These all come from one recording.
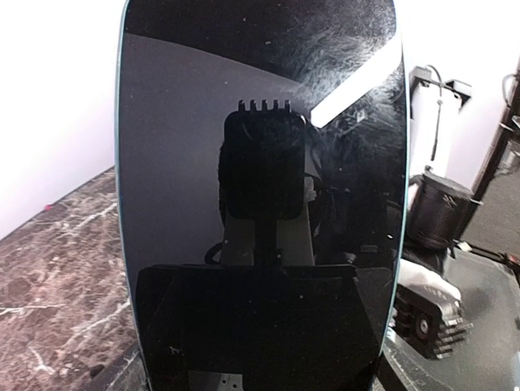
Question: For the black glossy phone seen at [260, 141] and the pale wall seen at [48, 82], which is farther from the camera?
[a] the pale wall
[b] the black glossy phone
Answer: [a] the pale wall

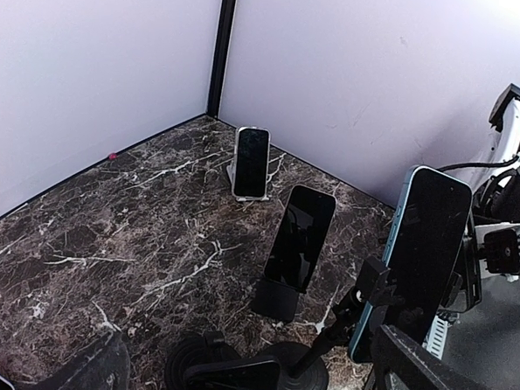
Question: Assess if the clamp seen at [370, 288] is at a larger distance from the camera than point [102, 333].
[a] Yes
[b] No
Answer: [b] No

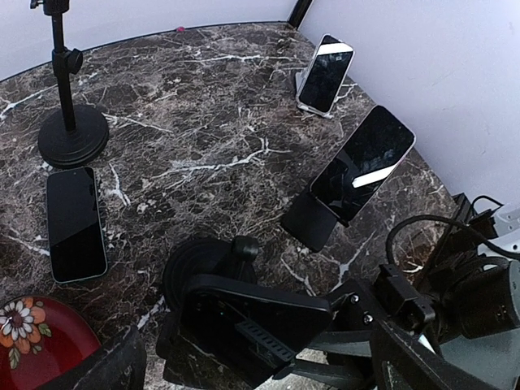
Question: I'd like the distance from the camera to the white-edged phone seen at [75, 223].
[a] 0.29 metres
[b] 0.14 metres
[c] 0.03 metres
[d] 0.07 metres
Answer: [a] 0.29 metres

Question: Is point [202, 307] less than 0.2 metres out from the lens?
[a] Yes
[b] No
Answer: [a] Yes

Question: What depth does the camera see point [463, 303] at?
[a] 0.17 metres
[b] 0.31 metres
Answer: [a] 0.17 metres

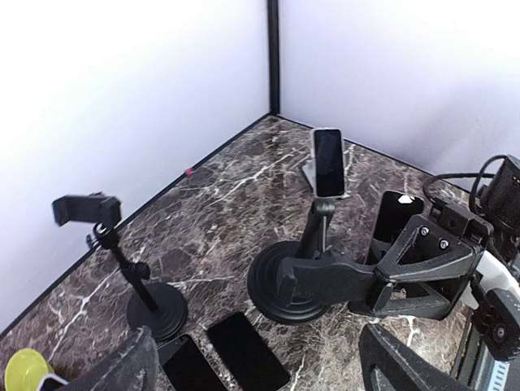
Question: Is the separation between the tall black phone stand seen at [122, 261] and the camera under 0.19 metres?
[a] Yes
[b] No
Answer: [b] No

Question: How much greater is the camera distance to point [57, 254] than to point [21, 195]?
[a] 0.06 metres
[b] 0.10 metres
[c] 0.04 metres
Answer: [b] 0.10 metres

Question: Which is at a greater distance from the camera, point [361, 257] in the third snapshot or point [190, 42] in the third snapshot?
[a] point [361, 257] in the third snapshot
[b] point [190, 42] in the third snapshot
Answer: [b] point [190, 42] in the third snapshot

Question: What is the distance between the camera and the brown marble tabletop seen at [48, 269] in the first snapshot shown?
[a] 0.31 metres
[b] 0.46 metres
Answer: [b] 0.46 metres

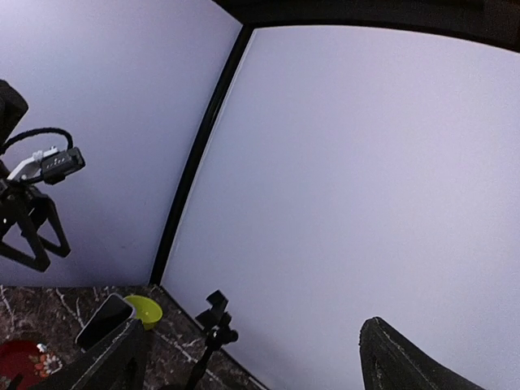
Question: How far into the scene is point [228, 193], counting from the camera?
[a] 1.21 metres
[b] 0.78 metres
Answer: [b] 0.78 metres

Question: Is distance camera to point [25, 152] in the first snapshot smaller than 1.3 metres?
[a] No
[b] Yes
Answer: [b] Yes

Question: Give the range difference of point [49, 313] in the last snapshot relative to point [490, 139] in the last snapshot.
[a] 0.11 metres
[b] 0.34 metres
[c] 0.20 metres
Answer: [a] 0.11 metres

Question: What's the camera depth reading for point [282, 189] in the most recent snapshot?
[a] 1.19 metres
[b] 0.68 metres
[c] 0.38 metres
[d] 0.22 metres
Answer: [b] 0.68 metres

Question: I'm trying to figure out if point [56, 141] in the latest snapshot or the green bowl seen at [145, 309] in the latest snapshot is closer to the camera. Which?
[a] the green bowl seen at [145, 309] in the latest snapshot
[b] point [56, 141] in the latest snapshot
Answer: [b] point [56, 141] in the latest snapshot

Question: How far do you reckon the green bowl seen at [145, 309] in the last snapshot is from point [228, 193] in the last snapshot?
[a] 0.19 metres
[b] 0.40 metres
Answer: [b] 0.40 metres

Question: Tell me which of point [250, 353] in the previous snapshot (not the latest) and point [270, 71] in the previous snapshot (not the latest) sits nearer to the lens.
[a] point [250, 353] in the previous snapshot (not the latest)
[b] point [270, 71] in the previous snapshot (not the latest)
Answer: [a] point [250, 353] in the previous snapshot (not the latest)

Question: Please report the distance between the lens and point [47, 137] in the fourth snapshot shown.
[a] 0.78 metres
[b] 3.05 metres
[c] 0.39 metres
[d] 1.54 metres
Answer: [c] 0.39 metres

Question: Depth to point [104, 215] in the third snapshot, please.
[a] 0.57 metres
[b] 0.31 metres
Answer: [b] 0.31 metres

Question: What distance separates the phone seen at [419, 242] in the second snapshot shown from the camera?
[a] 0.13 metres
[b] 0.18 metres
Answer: [b] 0.18 metres

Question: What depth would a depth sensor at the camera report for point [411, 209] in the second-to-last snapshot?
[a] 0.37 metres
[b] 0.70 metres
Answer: [a] 0.37 metres

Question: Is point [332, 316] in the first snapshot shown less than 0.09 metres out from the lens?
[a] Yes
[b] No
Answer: [a] Yes

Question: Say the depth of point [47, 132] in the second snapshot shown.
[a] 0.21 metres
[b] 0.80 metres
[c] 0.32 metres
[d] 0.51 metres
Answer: [d] 0.51 metres

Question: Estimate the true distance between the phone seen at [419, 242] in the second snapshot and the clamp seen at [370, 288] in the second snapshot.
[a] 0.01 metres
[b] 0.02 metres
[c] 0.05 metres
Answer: [c] 0.05 metres

